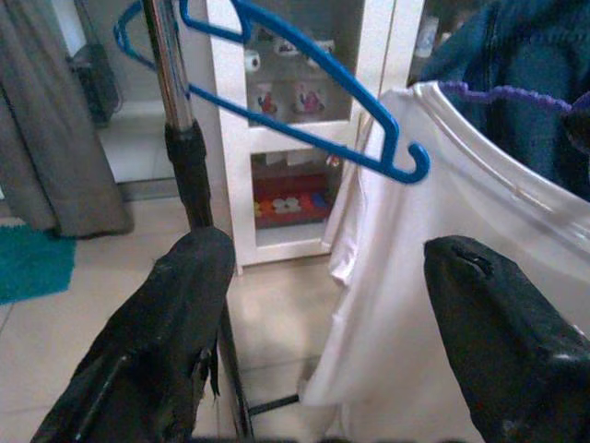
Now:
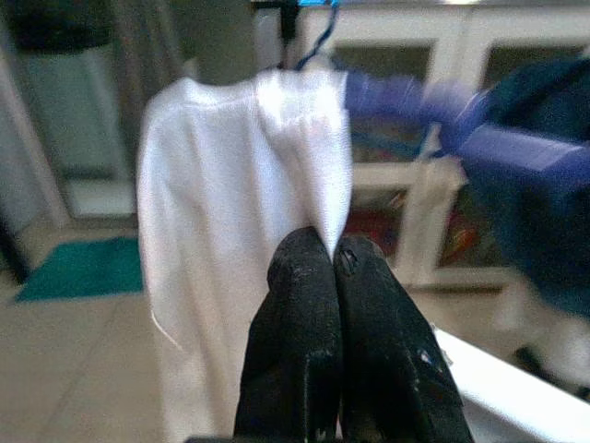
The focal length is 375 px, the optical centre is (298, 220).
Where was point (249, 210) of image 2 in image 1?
out of view
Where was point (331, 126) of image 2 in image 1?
moved
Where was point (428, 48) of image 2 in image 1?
out of view
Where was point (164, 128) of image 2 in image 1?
moved
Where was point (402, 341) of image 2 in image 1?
on the gripper
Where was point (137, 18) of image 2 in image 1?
out of view
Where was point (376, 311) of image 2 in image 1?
on the gripper
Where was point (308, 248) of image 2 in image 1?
on the gripper
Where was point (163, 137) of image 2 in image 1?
moved
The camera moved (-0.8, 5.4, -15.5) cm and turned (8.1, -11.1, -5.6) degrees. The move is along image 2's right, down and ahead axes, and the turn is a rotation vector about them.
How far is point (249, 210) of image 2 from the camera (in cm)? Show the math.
In image 1: out of view, so can't triangulate
Depth by eye: about 10.8 cm
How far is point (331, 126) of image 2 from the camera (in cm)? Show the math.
In image 1: it moved, so can't triangulate
Depth by eye: about 8.6 cm
